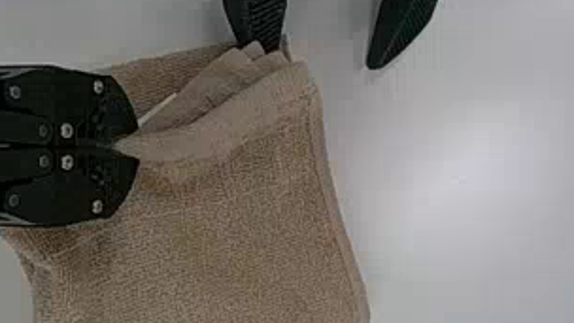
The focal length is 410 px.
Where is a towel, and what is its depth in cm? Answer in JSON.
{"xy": [206, 282], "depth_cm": 22.3}
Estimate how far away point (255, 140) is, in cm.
23.2
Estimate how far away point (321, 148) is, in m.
0.255
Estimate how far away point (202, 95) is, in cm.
22.5
